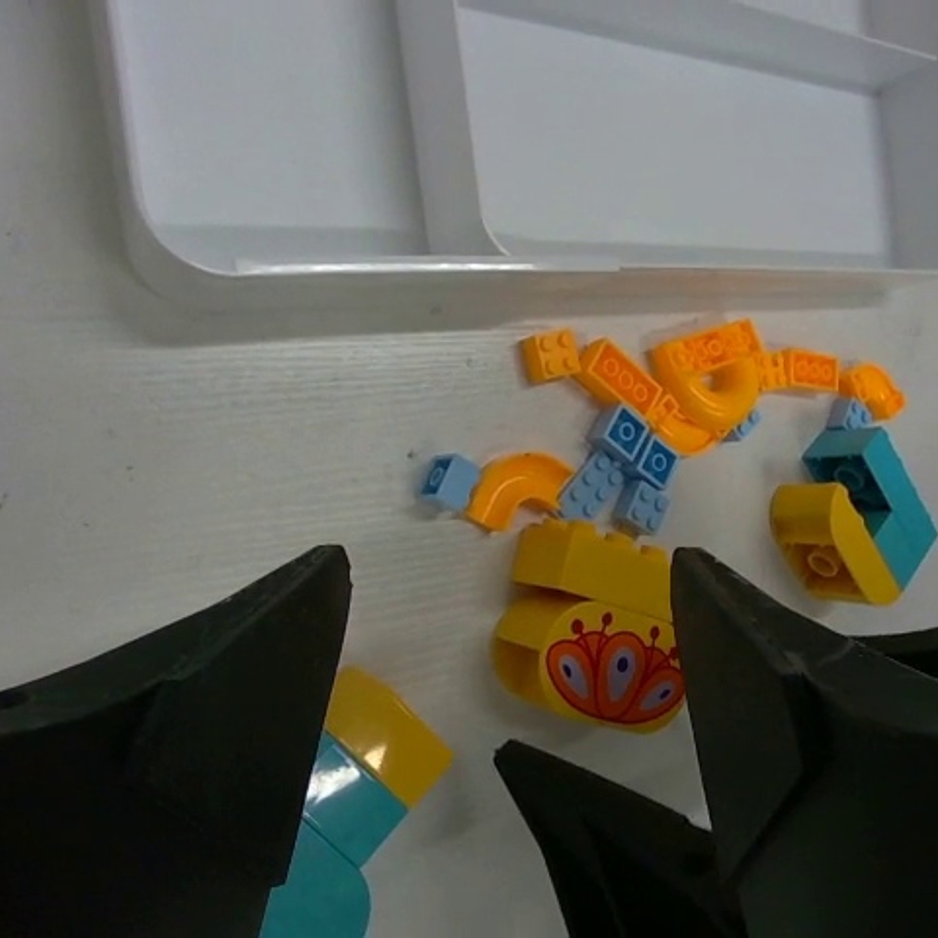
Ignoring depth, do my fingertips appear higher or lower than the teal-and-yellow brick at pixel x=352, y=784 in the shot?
higher
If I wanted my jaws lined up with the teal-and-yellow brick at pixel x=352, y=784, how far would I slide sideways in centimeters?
4.7 centimetres left
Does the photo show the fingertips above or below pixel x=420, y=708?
above
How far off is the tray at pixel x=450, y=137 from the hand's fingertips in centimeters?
about 14.2 centimetres
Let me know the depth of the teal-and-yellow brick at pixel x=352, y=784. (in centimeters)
about 20.3 centimetres
